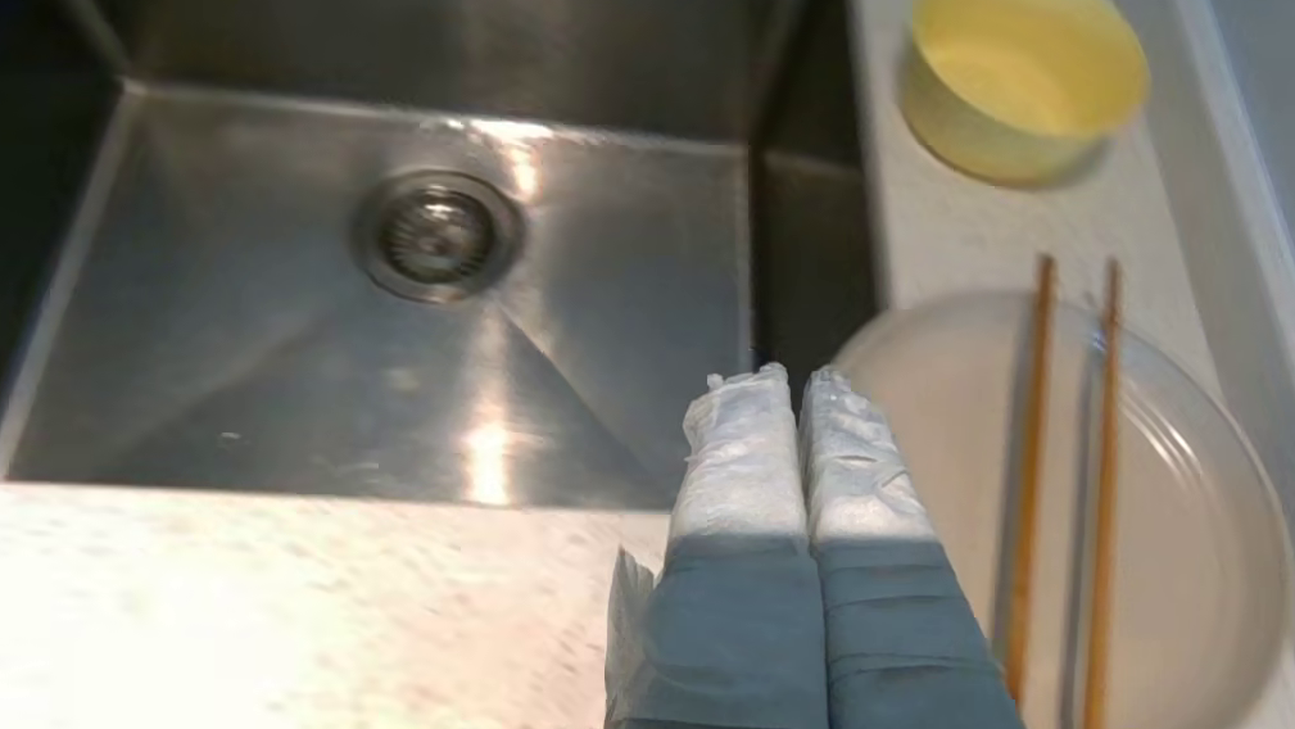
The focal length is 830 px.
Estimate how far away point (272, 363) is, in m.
0.55
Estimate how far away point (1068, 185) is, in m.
0.42
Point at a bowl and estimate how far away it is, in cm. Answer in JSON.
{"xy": [1015, 76], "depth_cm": 45.2}
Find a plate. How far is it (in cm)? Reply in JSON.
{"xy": [1195, 547], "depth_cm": 34.0}
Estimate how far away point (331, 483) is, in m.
0.52
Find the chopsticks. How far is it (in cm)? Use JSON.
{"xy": [1031, 515], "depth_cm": 32.9}
